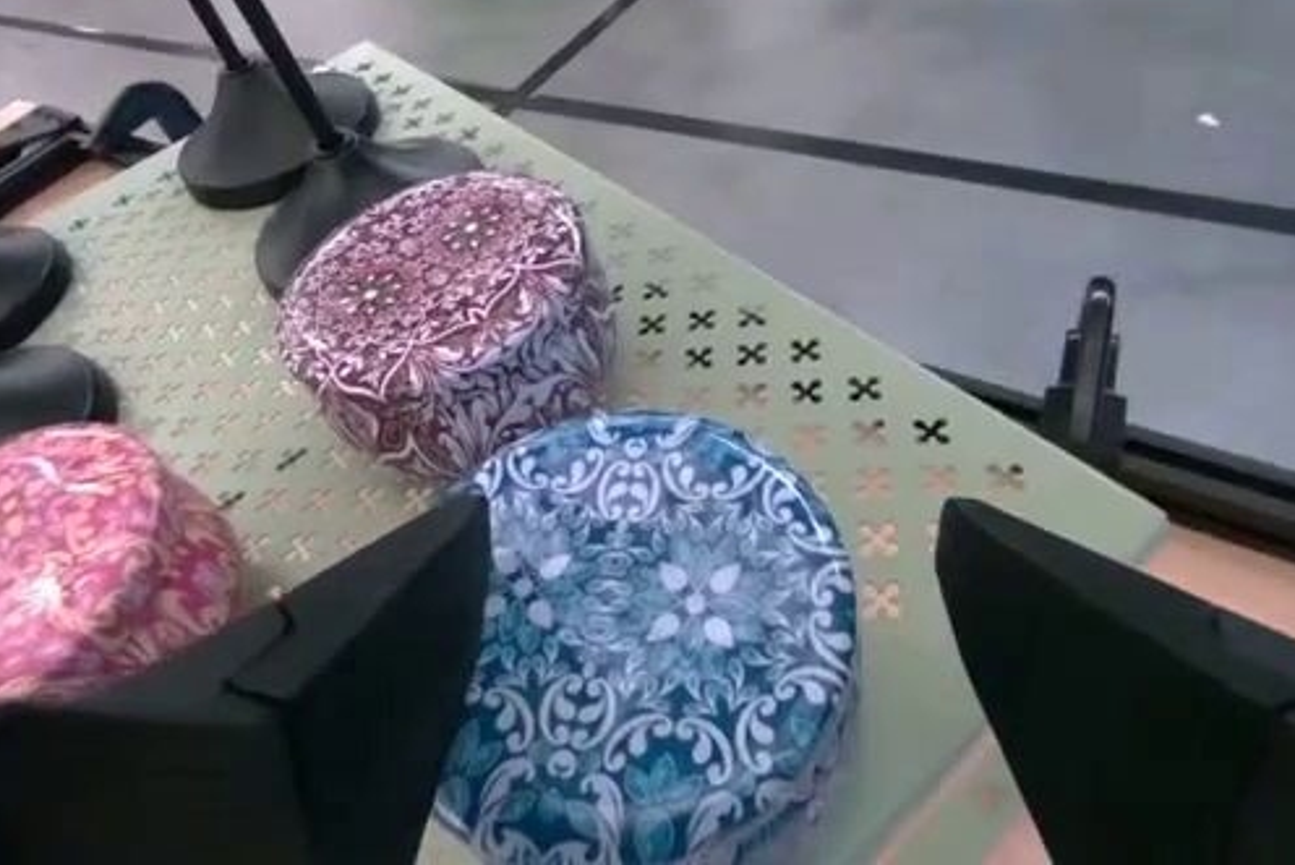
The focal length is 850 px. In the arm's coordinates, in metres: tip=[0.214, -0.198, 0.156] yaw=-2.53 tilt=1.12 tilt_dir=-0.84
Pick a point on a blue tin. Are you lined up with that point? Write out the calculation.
Blue tin: at (648, 615)
Spot straight below the gripper: (726, 532)
Offset right in the picture ≈ -0.010 m
Offset up in the picture ≈ -0.011 m
Picture right, in the arm's axes = (cos(yaw), sin(yaw)) = (cos(-2.53), sin(-2.53)) = (-0.819, -0.574)
Picture up, in the arm's axes = (-sin(yaw), cos(yaw)) = (0.574, -0.819)
Move = offset right × picture right + offset up × picture up = -0.010 × (-0.819, -0.574) + (-0.011) × (0.574, -0.819) = (0.002, 0.015) m
Goal = tip + move = (0.214, -0.198) + (0.002, 0.015) = (0.216, -0.183) m
Length of the move = √(0.002² + 0.015²) = 0.015 m
Lined up (within 0.02 m)? 0.015 < 0.02, so yes
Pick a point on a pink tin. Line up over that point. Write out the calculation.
Pink tin: at (9, 565)
Spot straight below the gripper: (726, 532)
Offset right in the picture ≈ -0.109 m
Offset up in the picture ≈ 0.006 m (measured in the arm's xy plane; from this camera angle, the point appears below the landing spot)
Picture right, in the arm's axes = (cos(yaw), sin(yaw)) = (cos(-2.53), sin(-2.53)) = (-0.819, -0.574)
Picture up, in the arm's axes = (-sin(yaw), cos(yaw)) = (0.574, -0.819)
Move = offset right × picture right + offset up × picture up = -0.109 × (-0.819, -0.574) + 0.006 × (0.574, -0.819) = (0.093, 0.058) m
Goal = tip + move = (0.214, -0.198) + (0.093, 0.058) = (0.307, -0.140) m
Length of the move = √(0.093² + 0.058²) = 0.110 m
Already lined up (within 0.02 m)? 0.110 ≥ 0.02, so no
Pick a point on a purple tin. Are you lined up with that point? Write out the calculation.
Purple tin: at (442, 317)
Spot straight below the gripper: (726, 532)
Offset right in the picture ≈ -0.047 m
Offset up in the picture ≈ 0.049 m
Picture right, in the arm's axes = (cos(yaw), sin(yaw)) = (cos(-2.53), sin(-2.53)) = (-0.819, -0.574)
Picture up, in the arm's axes = (-sin(yaw), cos(yaw)) = (0.574, -0.819)
Move = offset right × picture right + offset up × picture up = -0.047 × (-0.819, -0.574) + 0.049 × (0.574, -0.819) = (0.067, -0.013) m
Goal = tip + move = (0.214, -0.198) + (0.067, -0.013) = (0.281, -0.211) m
Length of the move = √(0.067² + (-0.013)²) = 0.068 m
Lined up (within 0.02 m)? 0.068 ≥ 0.02, so no
